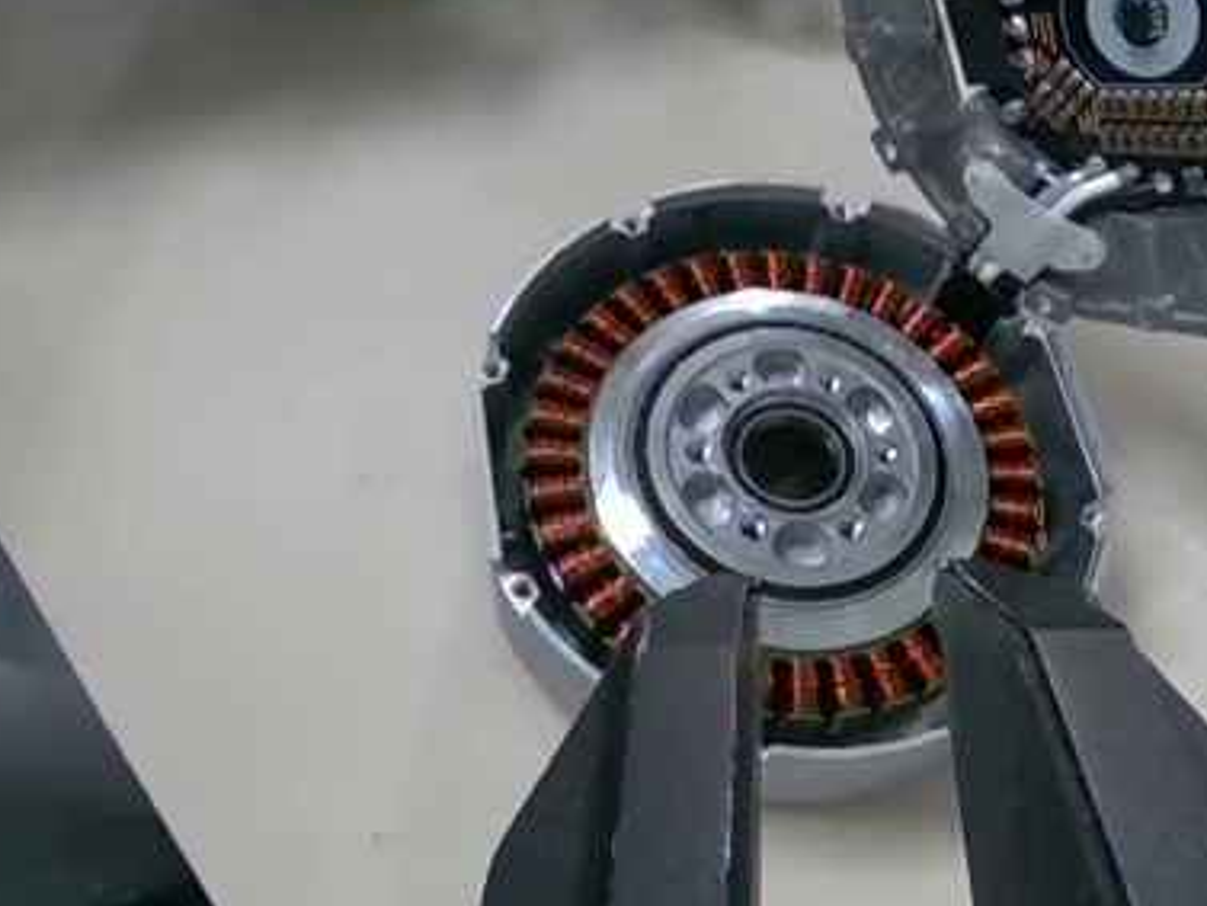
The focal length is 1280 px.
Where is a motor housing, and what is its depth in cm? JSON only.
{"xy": [789, 459], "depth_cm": 18.5}
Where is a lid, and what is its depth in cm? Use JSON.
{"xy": [1195, 8], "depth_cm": 15.2}
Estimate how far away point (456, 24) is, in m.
0.246
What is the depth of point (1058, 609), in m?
0.087
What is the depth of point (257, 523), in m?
0.191
